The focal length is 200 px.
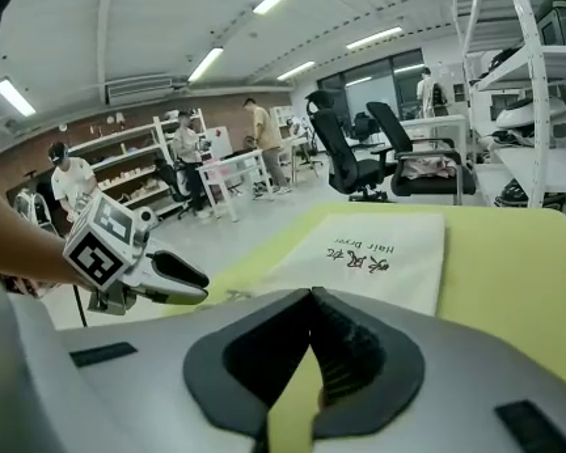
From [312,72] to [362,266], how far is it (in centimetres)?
592.9

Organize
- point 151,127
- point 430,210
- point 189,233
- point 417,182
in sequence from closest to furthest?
point 430,210 < point 417,182 < point 189,233 < point 151,127

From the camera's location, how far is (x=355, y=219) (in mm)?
400

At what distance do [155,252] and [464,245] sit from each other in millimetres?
471

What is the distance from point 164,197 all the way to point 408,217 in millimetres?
4667

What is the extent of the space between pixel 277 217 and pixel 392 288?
2.170 m

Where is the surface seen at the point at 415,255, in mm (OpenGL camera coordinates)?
(195, -50, -258)

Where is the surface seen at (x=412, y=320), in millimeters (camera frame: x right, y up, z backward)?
(50, -40, -68)

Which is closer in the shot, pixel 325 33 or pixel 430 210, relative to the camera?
pixel 430 210

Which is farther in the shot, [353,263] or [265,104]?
[265,104]

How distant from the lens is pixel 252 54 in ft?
11.042

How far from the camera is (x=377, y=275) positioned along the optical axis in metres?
0.264

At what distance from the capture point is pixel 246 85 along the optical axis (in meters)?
4.593

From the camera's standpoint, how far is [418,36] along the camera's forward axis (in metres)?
2.627

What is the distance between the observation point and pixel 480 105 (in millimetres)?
2497

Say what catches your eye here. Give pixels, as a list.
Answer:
- people (66, 181)

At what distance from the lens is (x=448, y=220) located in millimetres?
304

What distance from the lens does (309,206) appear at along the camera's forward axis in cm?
243.8
